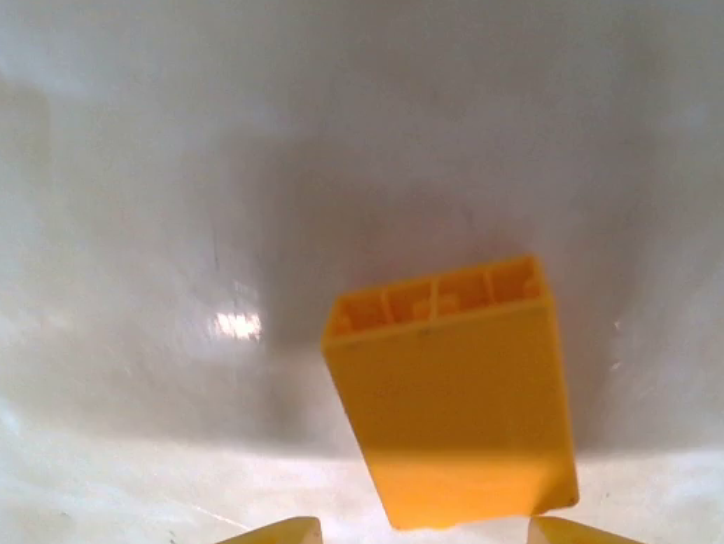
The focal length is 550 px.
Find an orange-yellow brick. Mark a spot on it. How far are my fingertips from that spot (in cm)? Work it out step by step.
Where the fingertips would meet: pixel (425, 543), depth ~ 9.3 cm
Orange-yellow brick: pixel (444, 363), depth ~ 7.5 cm
Forward = object depth - fingertip depth = 7.5 - 9.3 = -1.8 cm
Right of the fingertips ~ 0.2 cm
Down from the fingertips ~ -3.2 cm
Straight-line distance = sqrt(forward**2 + right**2 + down**2) = sqrt((-1.8)**2 + 0.2**2 + (-3.2)**2) = 3.7 cm
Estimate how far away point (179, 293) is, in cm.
8.8
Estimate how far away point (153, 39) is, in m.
0.069
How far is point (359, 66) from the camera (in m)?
0.070
